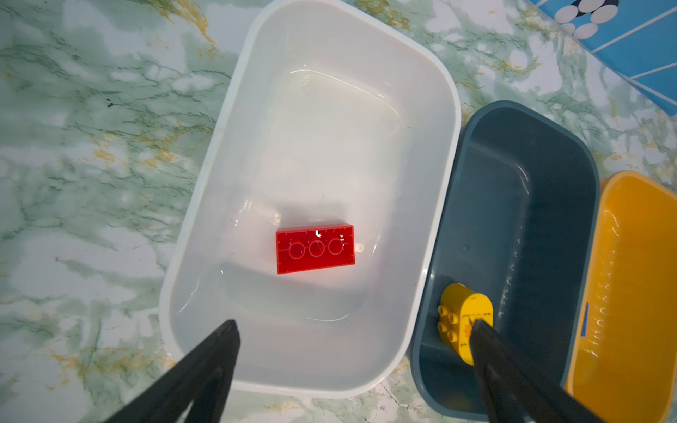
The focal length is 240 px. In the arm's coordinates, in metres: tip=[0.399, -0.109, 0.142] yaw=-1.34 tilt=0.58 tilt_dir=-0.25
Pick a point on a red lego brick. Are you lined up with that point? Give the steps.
Red lego brick: at (318, 247)
Going straight down, the gripper lands at: (313, 267)
Offset right in the image ≈ 0.005 m
Offset up in the image ≈ 0.015 m
Image right, in the arm's axes = (cos(yaw), sin(yaw)) = (cos(-1.34), sin(-1.34)) = (0.229, -0.973)
Image up, in the arm's axes = (-sin(yaw), cos(yaw)) = (0.973, 0.229)
Move = offset right · image right + offset up · image up = 0.005 · (0.229, -0.973) + 0.015 · (0.973, 0.229) = (0.016, -0.001) m
Target = tip + move = (0.399, -0.109) + (0.016, -0.001) = (0.415, -0.110) m
Length of the move = √(0.016² + (-0.001)²) = 0.016 m
Lined up (within 0.02 m)? 0.016 < 0.02, so yes
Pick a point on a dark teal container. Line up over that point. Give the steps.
Dark teal container: at (516, 232)
Going straight down, the gripper lands at: (313, 267)
Offset right in the image ≈ 0.240 m
Offset up in the image ≈ 0.017 m
Image right, in the arm's axes = (cos(yaw), sin(yaw)) = (cos(-1.34), sin(-1.34)) = (0.229, -0.973)
Image up, in the arm's axes = (-sin(yaw), cos(yaw)) = (0.973, 0.229)
Move = offset right · image right + offset up · image up = 0.240 · (0.229, -0.973) + 0.017 · (0.973, 0.229) = (0.072, -0.230) m
Target = tip + move = (0.399, -0.109) + (0.072, -0.230) = (0.471, -0.339) m
Length of the move = √(0.072² + (-0.230)²) = 0.241 m
Lined up before moving (within 0.02 m)? 0.241 ≥ 0.02, so no
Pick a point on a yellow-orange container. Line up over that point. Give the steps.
Yellow-orange container: at (621, 373)
Going straight down, the gripper lands at: (313, 267)
Offset right in the image ≈ 0.371 m
Offset up in the image ≈ -0.147 m
Image right, in the arm's axes = (cos(yaw), sin(yaw)) = (cos(-1.34), sin(-1.34)) = (0.229, -0.973)
Image up, in the arm's axes = (-sin(yaw), cos(yaw)) = (0.973, 0.229)
Move = offset right · image right + offset up · image up = 0.371 · (0.229, -0.973) + (-0.147) · (0.973, 0.229) = (-0.058, -0.395) m
Target = tip + move = (0.399, -0.109) + (-0.058, -0.395) = (0.341, -0.504) m
Length of the move = √((-0.058)² + (-0.395)²) = 0.399 m
Lined up before moving (within 0.02 m)? 0.399 ≥ 0.02, so no
